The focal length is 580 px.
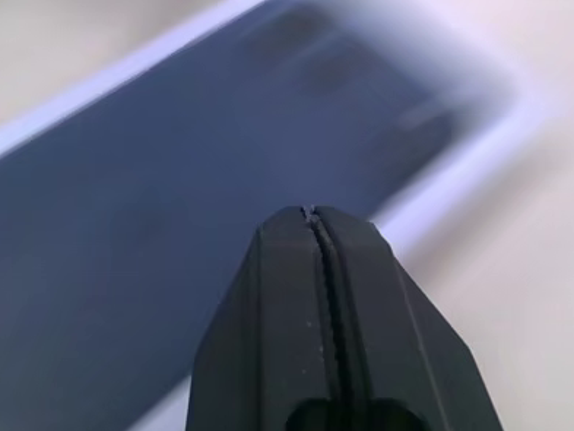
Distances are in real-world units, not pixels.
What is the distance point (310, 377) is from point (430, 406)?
0.012 m

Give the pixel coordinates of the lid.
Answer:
[133,317]

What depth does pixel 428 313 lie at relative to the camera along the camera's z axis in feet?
0.235

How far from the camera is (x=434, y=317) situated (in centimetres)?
7.1

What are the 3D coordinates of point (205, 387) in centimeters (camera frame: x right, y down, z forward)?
(-0.9, 1.9, 6.5)

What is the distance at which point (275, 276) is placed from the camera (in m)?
0.072

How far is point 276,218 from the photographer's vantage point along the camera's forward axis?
0.088m

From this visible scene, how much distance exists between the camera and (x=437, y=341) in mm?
68

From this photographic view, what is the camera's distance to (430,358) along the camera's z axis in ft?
0.215

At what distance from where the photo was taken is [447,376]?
0.065 meters

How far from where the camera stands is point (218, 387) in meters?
0.063

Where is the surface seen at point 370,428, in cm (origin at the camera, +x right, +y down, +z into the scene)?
(0.9, 2.2, 6.1)
